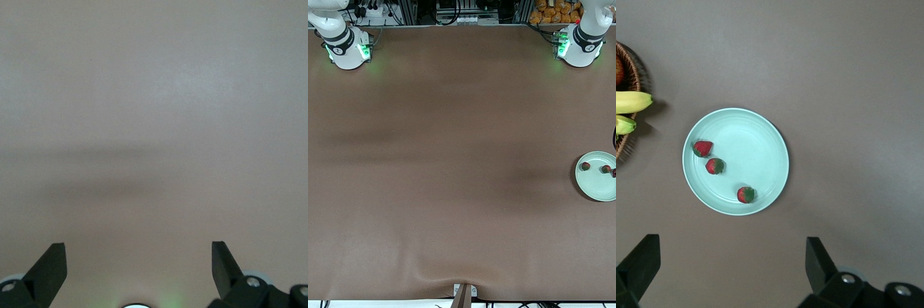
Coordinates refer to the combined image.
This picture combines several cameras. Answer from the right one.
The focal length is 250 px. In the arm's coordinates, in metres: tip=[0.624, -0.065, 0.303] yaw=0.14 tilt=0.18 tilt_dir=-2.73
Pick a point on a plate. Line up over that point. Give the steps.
Plate: pixel (763, 135)
Spot straight below the gripper: (772, 167)
Error right in the image ≈ -0.017 m
Error up in the image ≈ 0.060 m
Image right, in the arm's axes = (cos(yaw), sin(yaw)) = (cos(0.14), sin(0.14)) = (0.990, 0.140)
Image up, in the arm's axes = (-sin(yaw), cos(yaw)) = (-0.140, 0.990)
Move = error right × image right + error up × image up = -0.017 × (0.990, 0.140) + 0.060 × (-0.140, 0.990) = (-0.025, 0.057) m
Target = tip + move = (0.624, -0.065) + (-0.025, 0.057) = (0.599, -0.008) m
Distance to move = √((-0.025)² + 0.057²) = 0.062 m
Lined up already (within 0.02 m)? 0.062 ≥ 0.02, so no
